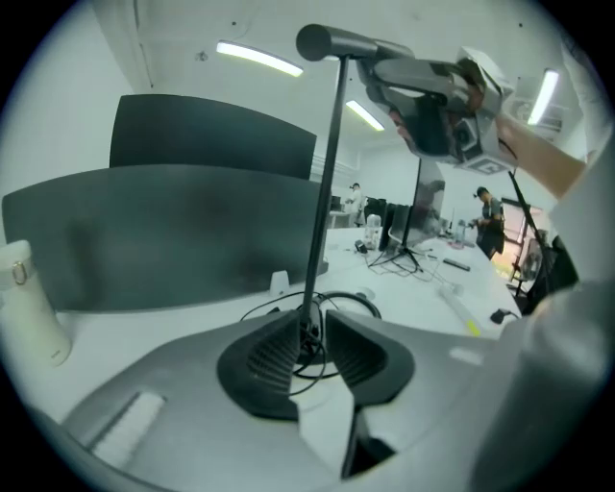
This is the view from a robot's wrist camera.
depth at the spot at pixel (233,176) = 21.6 cm.
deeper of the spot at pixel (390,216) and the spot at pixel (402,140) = The spot at pixel (402,140).
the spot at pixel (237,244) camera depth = 25.4 cm.
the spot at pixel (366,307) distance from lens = 30.8 cm.
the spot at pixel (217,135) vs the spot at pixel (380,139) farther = The spot at pixel (380,139).
